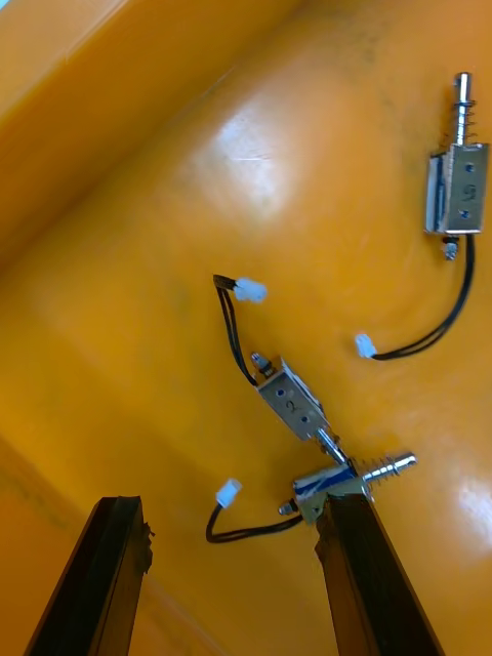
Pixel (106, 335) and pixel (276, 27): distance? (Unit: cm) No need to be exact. I'd say 13 cm.
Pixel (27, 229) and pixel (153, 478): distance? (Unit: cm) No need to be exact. I'd say 11 cm.
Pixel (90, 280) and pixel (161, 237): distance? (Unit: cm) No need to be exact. I'd say 3 cm.
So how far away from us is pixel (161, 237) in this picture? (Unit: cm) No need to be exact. 15 cm from the camera.
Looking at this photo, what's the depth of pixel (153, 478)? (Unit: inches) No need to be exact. 7 in.
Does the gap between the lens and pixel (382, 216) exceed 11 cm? yes
